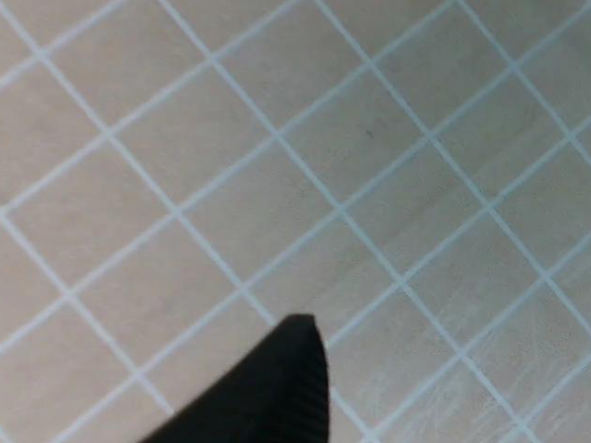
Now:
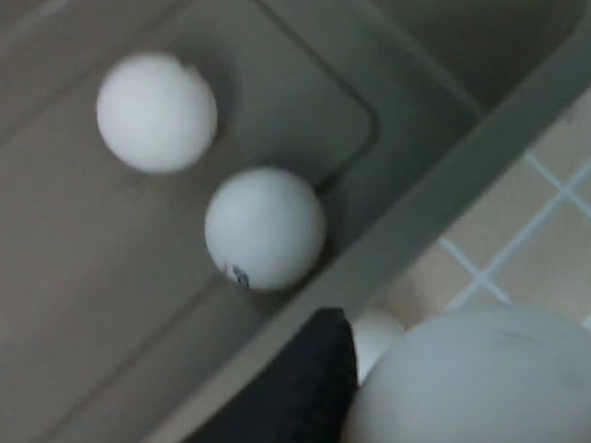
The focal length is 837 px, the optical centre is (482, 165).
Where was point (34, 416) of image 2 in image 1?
out of view
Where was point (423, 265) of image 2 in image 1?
out of view
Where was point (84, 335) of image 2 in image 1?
out of view
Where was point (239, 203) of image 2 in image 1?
out of view
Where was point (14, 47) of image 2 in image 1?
out of view
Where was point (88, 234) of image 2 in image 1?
out of view
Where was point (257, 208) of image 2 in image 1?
out of view
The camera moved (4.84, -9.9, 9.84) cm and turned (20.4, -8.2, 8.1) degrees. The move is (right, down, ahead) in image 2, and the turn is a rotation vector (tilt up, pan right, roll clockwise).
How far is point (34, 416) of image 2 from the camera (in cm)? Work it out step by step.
In image 1: out of view, so can't triangulate
Estimated depth ≈ 28.1 cm
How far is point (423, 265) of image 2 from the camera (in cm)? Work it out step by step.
In image 1: out of view, so can't triangulate
Estimated depth ≈ 31.1 cm
